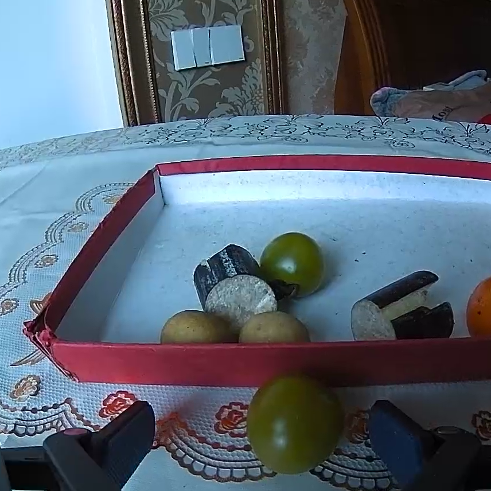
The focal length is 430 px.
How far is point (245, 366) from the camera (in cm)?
16.3
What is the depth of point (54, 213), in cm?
34.3
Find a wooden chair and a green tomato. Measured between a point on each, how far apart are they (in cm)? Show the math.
Wooden chair: pixel (433, 32), depth ≈ 113.1 cm
Green tomato: pixel (292, 262), depth ≈ 21.0 cm
Difference across the image ≈ 103.8 cm
Depth difference = 113.1 - 21.0 = 92.1 cm
Distance = √(difference across the image² + depth difference²) = √(103.8² + 92.1²) = 138.8 cm
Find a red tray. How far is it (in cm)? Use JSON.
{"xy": [347, 365], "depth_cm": 16.0}
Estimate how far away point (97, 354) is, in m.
0.16
